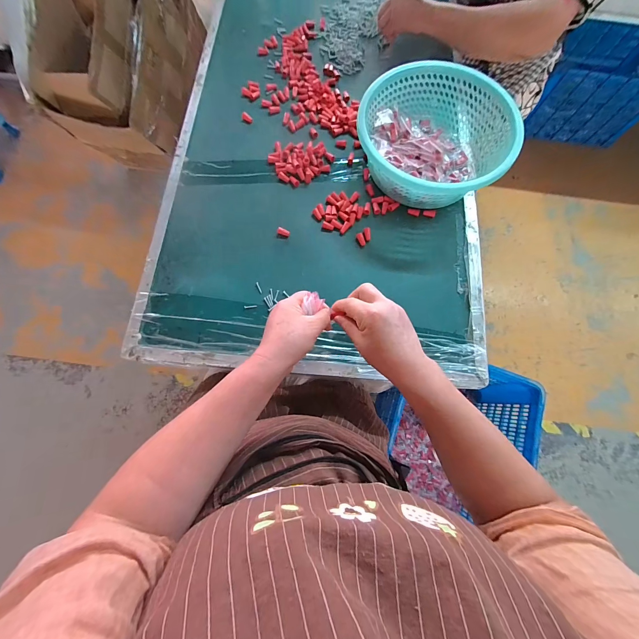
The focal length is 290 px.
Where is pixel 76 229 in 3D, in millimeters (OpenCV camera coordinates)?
(-1111, -411, 1311)

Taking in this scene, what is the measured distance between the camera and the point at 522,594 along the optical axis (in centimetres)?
17.8

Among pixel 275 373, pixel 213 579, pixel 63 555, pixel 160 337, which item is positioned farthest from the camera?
pixel 160 337

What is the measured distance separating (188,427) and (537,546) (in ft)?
1.073

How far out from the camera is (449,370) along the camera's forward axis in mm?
469

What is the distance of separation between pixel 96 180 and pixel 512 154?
1.712m

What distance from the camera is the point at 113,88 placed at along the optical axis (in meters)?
1.002

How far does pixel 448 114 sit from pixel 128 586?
81.1 centimetres

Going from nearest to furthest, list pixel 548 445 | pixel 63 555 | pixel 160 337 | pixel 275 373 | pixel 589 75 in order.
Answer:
pixel 63 555, pixel 275 373, pixel 160 337, pixel 548 445, pixel 589 75

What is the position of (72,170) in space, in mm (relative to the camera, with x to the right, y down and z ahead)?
(-1424, -863, 1657)

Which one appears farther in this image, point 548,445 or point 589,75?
point 589,75

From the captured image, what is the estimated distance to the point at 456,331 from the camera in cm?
49.0

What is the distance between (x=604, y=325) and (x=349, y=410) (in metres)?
1.479

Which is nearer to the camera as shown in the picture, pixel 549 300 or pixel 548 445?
pixel 548 445

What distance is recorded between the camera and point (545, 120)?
149.8 centimetres

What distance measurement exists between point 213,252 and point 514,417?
1.059 meters

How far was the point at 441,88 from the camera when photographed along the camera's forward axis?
1.800 feet

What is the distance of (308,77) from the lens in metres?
0.643

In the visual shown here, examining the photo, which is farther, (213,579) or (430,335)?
(430,335)

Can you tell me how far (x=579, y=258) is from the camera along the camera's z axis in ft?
4.427

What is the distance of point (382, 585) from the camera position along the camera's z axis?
0.165m

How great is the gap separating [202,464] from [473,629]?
23.0cm

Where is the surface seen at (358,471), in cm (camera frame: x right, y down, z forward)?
(4.2, 16.4, 30.9)
